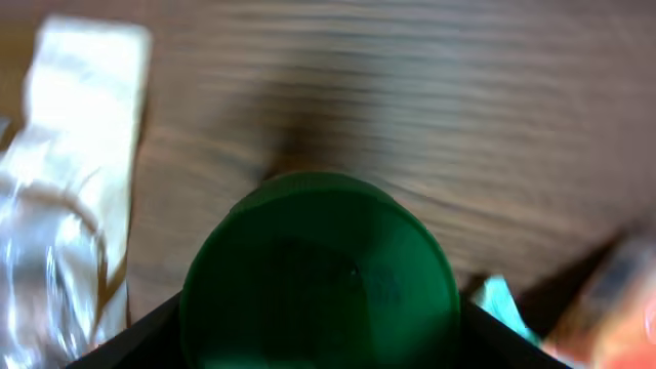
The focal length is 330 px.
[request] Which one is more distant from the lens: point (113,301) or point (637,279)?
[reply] Point (113,301).
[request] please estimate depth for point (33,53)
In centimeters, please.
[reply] About 14.6 centimeters.
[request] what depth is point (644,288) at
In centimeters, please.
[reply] About 12.7 centimeters.
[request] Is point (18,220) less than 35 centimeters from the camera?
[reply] Yes.
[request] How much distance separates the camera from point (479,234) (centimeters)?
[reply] About 15.9 centimeters.
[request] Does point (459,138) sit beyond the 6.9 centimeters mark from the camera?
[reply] Yes.
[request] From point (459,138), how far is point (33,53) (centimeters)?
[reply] About 19.5 centimeters.
